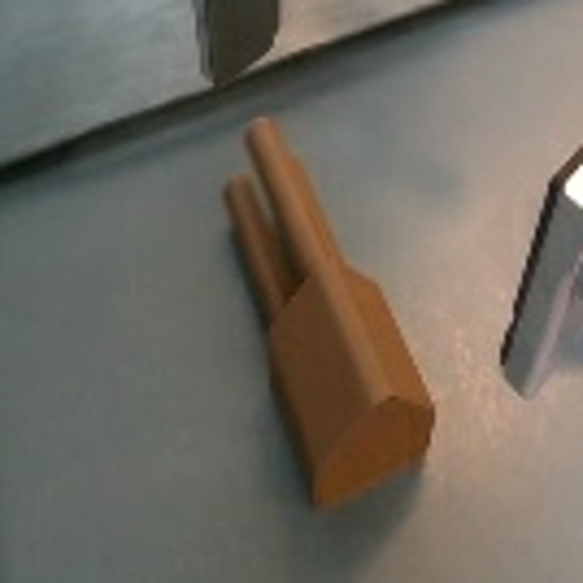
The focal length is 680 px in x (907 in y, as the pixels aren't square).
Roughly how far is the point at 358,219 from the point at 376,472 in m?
0.087

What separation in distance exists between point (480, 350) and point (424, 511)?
52 millimetres

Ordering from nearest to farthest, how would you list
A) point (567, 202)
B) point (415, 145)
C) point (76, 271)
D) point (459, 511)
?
point (567, 202) → point (459, 511) → point (76, 271) → point (415, 145)

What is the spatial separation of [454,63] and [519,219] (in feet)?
0.253

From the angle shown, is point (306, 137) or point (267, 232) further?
point (306, 137)

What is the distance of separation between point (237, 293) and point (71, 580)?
9.2cm

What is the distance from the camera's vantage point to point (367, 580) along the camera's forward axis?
19.7cm

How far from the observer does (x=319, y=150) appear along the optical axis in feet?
0.941

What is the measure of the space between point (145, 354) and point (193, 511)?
0.160 feet

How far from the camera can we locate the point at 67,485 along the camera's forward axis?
0.702 feet

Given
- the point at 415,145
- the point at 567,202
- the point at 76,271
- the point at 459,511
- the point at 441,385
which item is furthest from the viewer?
the point at 415,145

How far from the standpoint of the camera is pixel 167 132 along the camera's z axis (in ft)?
0.958

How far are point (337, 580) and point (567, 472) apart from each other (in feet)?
0.261

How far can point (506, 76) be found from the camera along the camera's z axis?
30.9cm

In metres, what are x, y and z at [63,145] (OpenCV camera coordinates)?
(-0.091, -0.044, 0.279)

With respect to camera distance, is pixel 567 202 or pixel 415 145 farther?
pixel 415 145

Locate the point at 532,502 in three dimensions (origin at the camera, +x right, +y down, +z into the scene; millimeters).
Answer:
(76, 50, 208)

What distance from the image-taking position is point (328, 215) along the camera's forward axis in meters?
0.269

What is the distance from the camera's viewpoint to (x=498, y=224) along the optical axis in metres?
0.265

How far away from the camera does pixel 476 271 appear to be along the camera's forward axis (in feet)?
0.832

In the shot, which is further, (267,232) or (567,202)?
(267,232)

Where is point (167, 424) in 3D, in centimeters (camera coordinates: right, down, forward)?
(-4.0, 3.3, 22.4)

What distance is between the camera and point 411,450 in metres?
0.207
